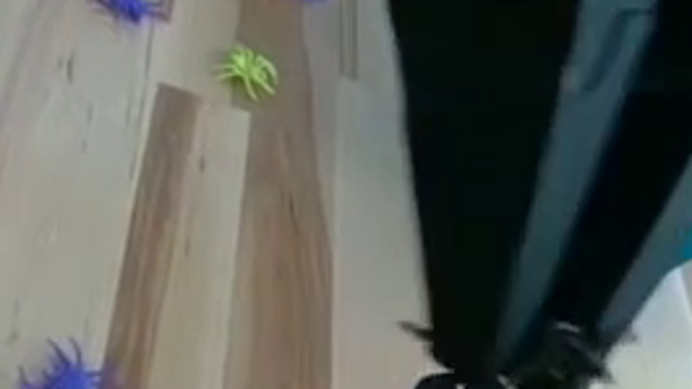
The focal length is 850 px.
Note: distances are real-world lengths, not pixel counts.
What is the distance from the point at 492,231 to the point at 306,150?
30.2 centimetres

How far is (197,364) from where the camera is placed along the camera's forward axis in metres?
0.315

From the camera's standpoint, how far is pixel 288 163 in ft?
1.305

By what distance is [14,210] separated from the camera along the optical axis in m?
0.321

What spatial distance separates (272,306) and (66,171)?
9.7cm

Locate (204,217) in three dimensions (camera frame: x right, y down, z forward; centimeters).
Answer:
(-5.8, 1.0, 35.7)

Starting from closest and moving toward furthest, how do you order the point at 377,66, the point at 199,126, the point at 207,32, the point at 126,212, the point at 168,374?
1. the point at 168,374
2. the point at 126,212
3. the point at 199,126
4. the point at 207,32
5. the point at 377,66

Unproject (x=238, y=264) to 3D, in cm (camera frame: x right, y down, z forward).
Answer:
(-4.4, 2.9, 35.0)

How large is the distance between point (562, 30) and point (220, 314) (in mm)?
249

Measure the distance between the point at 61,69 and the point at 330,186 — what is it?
12.7 centimetres

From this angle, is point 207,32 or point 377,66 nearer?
point 207,32

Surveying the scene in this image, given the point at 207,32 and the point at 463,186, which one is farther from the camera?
the point at 207,32

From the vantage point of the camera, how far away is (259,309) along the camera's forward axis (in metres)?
0.342

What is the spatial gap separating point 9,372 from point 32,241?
53mm

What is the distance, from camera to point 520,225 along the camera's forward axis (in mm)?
107

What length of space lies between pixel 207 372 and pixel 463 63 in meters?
0.226

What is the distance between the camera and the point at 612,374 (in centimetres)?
41.0

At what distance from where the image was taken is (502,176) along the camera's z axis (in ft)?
0.360

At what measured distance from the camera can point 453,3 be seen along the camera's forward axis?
11.7 centimetres

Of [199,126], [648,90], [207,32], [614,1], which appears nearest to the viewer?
[614,1]

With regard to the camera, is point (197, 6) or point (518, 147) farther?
point (197, 6)

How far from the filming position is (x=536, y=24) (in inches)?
4.21

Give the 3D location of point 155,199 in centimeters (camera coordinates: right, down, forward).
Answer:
(-7.7, 0.3, 35.2)
